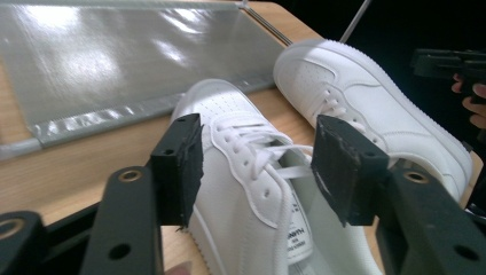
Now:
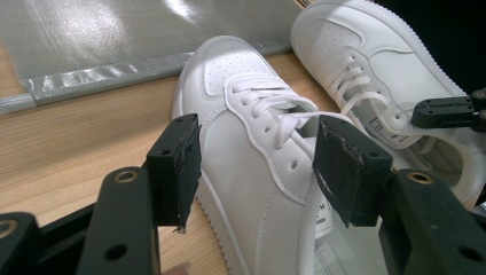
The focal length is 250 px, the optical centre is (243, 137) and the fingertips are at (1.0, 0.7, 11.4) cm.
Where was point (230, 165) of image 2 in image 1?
[215, 195]
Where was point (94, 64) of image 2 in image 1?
[95, 109]
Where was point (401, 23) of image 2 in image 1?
[368, 60]
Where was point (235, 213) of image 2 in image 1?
[221, 239]
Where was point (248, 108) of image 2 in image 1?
[230, 144]
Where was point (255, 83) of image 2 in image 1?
[237, 121]
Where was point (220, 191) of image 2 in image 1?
[207, 220]
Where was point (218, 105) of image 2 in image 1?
[205, 143]
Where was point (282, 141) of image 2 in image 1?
[257, 173]
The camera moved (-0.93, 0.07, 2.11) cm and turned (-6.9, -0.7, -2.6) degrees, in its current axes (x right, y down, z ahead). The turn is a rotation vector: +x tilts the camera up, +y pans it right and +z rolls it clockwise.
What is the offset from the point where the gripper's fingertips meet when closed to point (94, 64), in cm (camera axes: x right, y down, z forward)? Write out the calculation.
Match in image 1: (95, 109)
Lens distortion: small
Without the rotation = (95, 109) rotated by (6.9, 0.7, 2.6) degrees = (98, 71)
Disparity in y = 71 - 64 = 7 px, too small to triangulate
Estimated depth ~ 23.0 cm
Right of the camera = (x - centre x) * depth / focal length = (94 - 243) * 23.0 / 250 = -13.7 cm
Down from the camera = (y - centre y) * depth / focal length = (64 - 137) * 23.0 / 250 = -6.7 cm
Offset = (right, down, depth) - fingertips = (-13.7, -6.7, 23.0) - (1.0, 0.7, 11.4) = (-14.7, -7.4, 11.6) cm
Would closing now pinch that exact spot? no
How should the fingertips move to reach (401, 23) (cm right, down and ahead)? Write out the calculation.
Match in image 1: (368, 60)
Lens distortion: small
Without the rotation = (368, 60) rotated by (6.9, 0.7, 2.6) degrees = (382, 31)
Disparity in x = 382 - 401 = -19 px
Pixels from centre = 382 - 243 = 139 px
Depth = (focal length * move right - pixels from centre * move ahead) / disparity = (250 * (-0.93) - 139 * 2.11) / (-19) = (-232.5 - 293.29) / (-19) = -525.79 / (-19) = 27.7 cm
Right of the camera ~ 17.9 cm
Down from the camera ~ -12.8 cm
Offset = (right, down, depth) - fingertips = (17.9, -12.8, 27.7) - (1.0, 0.7, 11.4) = (16.9, -13.5, 16.3) cm
Would closing now pinch that exact spot? no
